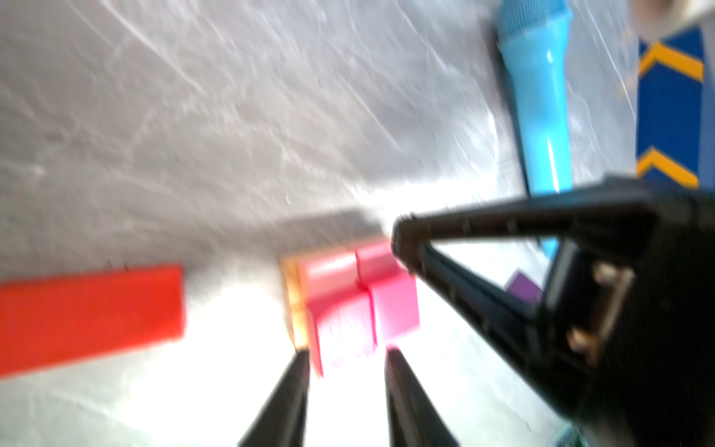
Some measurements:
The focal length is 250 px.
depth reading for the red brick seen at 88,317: 9.9 centimeters
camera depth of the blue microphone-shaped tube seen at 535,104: 21.5 centimeters
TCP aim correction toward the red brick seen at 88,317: left by 10.1 centimeters and up by 1.1 centimeters
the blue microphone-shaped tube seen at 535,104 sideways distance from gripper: right by 16.4 centimeters
